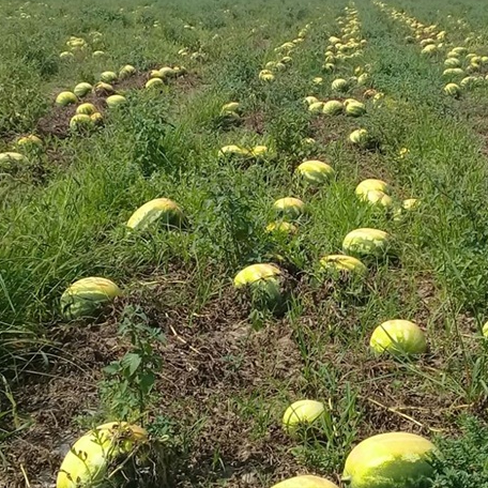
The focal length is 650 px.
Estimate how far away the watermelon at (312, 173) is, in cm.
496.1
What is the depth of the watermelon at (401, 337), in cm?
291.2
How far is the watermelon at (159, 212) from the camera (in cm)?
389.5
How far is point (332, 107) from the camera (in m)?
7.41
